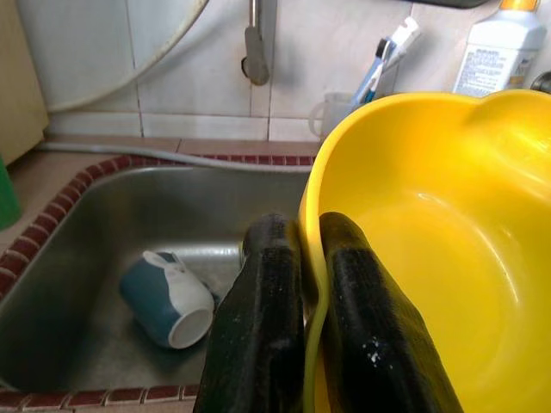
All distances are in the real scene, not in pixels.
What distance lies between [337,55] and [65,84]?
0.375m

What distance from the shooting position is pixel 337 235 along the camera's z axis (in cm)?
8.1

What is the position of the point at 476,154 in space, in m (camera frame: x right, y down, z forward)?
(0.082, -0.021, 0.145)

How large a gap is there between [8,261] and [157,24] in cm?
33.1

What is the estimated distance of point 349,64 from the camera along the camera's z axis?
1.652ft

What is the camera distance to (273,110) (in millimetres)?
523

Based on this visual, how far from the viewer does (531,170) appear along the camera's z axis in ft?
0.461

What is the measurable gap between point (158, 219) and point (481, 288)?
1.347 ft

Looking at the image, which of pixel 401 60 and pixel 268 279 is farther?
pixel 401 60

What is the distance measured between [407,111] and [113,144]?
449 mm

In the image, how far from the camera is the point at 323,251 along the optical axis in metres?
0.079

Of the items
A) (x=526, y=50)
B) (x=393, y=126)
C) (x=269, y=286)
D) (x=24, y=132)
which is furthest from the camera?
(x=526, y=50)

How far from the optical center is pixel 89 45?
1.455 ft

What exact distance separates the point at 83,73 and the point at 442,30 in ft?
1.649

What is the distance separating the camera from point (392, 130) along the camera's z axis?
12.8cm

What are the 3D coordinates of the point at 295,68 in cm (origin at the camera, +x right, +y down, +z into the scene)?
(2.3, -19.6, 49.7)

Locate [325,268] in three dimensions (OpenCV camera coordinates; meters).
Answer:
(0.010, 0.014, 0.076)

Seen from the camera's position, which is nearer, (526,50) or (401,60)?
(526,50)

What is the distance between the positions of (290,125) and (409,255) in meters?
0.419

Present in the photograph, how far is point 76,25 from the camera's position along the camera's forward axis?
0.431 metres

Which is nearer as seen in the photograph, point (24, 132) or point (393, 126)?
point (393, 126)

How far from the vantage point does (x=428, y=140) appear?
0.139 meters

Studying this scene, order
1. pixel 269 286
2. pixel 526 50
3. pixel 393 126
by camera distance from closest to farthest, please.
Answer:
pixel 269 286 → pixel 393 126 → pixel 526 50
